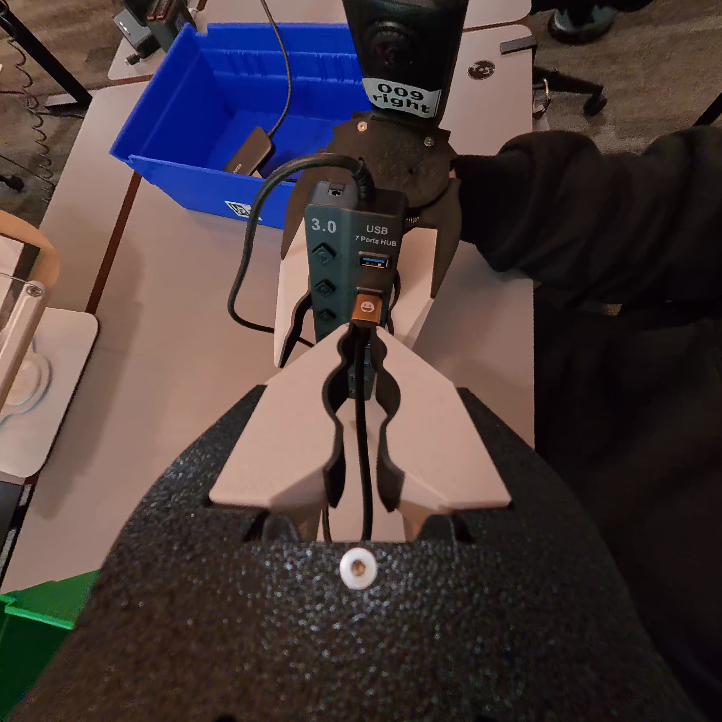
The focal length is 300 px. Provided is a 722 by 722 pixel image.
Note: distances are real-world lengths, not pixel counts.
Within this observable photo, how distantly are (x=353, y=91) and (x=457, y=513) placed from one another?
19.86 inches

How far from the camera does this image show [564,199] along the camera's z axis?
0.251 m

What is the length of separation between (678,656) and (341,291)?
36.3cm

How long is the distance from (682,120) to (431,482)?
1.799 m

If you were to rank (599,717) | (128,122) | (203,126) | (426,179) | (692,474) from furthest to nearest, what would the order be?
(203,126), (128,122), (692,474), (426,179), (599,717)

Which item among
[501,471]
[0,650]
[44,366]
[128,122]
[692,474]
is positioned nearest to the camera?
[501,471]

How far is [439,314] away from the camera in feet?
1.124

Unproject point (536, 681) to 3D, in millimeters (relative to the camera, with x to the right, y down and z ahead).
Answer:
(23, 42, 39)

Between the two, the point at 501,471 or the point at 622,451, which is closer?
the point at 501,471

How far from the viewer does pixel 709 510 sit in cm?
20.8

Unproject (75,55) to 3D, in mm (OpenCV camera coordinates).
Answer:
(-1849, -1983, 1964)

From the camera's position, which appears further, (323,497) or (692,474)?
(692,474)

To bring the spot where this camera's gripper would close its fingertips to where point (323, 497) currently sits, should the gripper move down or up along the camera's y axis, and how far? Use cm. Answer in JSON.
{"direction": "down", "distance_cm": 4.6}

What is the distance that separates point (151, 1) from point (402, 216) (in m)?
0.793

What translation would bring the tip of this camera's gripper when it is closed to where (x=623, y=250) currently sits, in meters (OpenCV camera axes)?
(0.235, -0.084, 0.119)

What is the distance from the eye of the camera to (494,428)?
0.082 meters

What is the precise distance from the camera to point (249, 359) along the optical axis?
1.227 ft

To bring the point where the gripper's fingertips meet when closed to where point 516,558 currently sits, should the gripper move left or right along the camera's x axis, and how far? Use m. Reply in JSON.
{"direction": "right", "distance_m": 0.028}

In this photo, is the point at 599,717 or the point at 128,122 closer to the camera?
the point at 599,717

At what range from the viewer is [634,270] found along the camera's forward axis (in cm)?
28.5

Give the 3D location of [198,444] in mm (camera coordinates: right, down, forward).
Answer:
(-41, 21, 77)

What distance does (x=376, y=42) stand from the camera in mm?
123

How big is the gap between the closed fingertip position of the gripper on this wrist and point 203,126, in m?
0.506

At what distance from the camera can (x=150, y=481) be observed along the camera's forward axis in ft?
1.173

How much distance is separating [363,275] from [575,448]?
0.249 meters

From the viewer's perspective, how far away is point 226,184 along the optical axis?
33.9 cm
